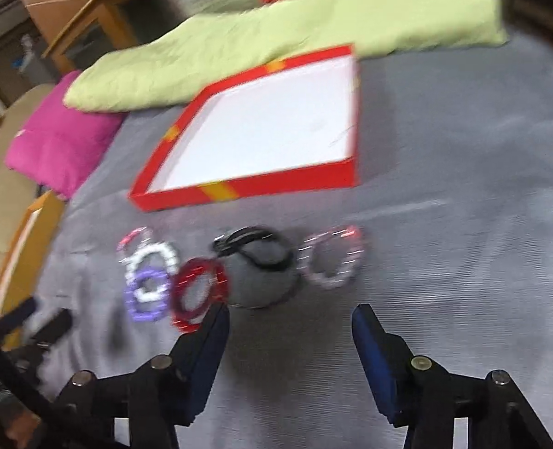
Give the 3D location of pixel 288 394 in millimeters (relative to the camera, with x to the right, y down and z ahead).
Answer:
(6, 104, 151)

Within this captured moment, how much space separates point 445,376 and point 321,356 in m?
0.104

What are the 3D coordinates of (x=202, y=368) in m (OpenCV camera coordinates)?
(-0.025, 0.047, 0.082)

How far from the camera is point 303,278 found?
0.631ft

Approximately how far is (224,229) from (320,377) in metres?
0.152

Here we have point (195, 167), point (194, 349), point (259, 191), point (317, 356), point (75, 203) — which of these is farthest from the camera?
point (75, 203)

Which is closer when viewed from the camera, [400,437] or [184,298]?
[400,437]

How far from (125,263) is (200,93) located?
1.048ft

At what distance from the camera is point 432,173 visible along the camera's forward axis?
20.1 cm

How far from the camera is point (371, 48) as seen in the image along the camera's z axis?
34.8 centimetres

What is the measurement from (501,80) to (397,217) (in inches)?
10.70

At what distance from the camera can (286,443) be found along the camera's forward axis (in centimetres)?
13.4

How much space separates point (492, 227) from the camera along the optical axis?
6.05 inches

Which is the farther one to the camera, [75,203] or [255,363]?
[75,203]

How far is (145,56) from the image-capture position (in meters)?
0.492

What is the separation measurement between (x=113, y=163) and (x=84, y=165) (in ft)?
0.359

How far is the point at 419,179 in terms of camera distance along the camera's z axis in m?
0.202

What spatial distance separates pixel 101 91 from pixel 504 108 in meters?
0.689

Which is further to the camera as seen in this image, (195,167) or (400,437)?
(195,167)

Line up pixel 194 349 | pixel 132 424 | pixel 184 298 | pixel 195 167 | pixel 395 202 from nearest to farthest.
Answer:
pixel 132 424 < pixel 194 349 < pixel 395 202 < pixel 184 298 < pixel 195 167

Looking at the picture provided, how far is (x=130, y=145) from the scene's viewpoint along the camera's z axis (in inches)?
19.94

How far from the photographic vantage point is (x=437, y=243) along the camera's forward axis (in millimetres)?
166

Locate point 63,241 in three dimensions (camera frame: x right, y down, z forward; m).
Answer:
(-0.395, 0.028, 0.415)
